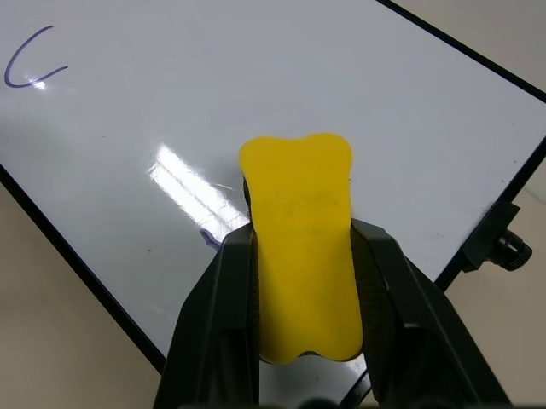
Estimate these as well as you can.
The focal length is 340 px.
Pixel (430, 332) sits 6 centimetres from the camera.
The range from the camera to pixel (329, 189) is 10 centimetres.
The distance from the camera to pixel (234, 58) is 17 centimetres.
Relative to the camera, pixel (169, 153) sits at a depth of 15 centimetres.
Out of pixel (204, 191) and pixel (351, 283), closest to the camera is pixel (351, 283).
